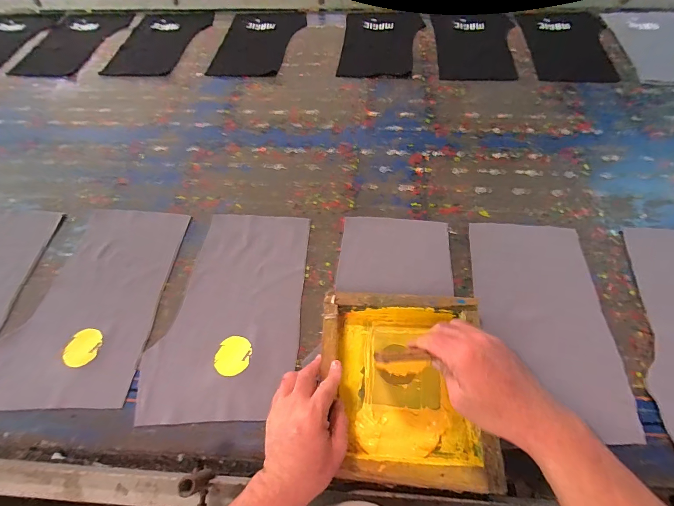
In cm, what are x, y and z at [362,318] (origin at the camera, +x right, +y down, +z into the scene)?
(4.2, 10.8, 52.6)

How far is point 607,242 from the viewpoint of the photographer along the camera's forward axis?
1.925 ft

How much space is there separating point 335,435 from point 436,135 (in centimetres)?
63.6

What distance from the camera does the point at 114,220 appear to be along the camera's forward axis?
63.2cm

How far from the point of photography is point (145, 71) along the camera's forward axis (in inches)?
34.52

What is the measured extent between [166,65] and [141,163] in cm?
37.9

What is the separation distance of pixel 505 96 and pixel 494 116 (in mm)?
70

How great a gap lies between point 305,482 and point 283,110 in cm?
73.6

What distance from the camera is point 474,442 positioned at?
0.444 metres

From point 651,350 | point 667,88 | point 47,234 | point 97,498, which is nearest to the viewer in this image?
point 97,498

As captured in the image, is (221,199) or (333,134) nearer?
(221,199)

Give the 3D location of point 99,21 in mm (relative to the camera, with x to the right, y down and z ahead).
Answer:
(-742, -723, 991)

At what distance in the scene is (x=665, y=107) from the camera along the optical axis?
2.436 feet

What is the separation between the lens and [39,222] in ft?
2.131

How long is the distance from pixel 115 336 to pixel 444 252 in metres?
0.586

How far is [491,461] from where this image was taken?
0.404m

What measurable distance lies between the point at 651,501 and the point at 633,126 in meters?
0.780

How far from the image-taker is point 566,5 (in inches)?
39.51

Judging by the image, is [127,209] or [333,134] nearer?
[127,209]

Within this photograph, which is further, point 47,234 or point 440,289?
point 47,234

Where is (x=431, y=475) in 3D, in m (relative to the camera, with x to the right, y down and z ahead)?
(0.118, 0.276, 0.396)

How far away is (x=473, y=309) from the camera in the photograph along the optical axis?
490mm

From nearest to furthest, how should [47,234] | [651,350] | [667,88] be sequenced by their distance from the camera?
1. [651,350]
2. [47,234]
3. [667,88]
